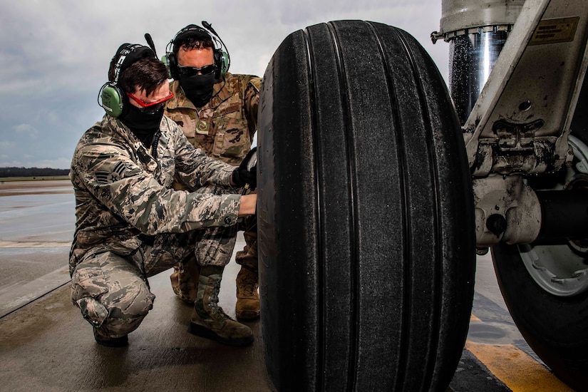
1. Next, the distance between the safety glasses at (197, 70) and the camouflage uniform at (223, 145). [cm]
Approximately 37.0 cm.
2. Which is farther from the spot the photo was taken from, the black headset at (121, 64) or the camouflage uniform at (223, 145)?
The camouflage uniform.
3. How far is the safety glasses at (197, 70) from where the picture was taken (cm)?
Approximately 286.2 cm.
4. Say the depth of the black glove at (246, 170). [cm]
Approximately 247.3 cm.
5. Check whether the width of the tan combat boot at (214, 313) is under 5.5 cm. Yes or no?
No.
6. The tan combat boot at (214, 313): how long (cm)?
Approximately 27.8 cm.
